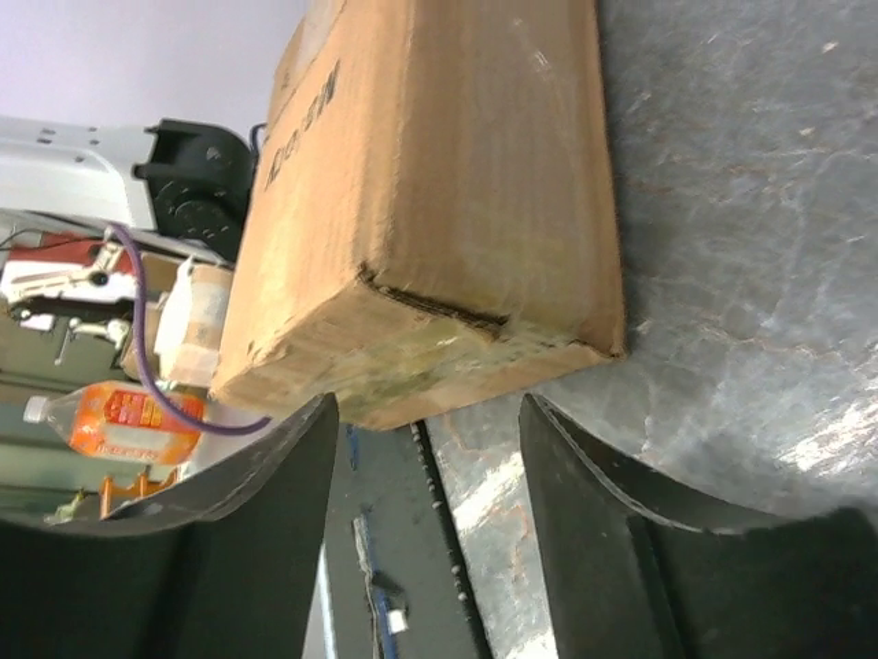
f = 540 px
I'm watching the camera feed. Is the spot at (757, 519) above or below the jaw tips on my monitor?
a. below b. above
a. below
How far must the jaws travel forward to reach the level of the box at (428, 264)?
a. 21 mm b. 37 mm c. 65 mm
a. 21 mm
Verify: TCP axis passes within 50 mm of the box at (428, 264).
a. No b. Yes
b. Yes
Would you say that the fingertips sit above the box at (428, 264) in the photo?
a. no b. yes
a. no
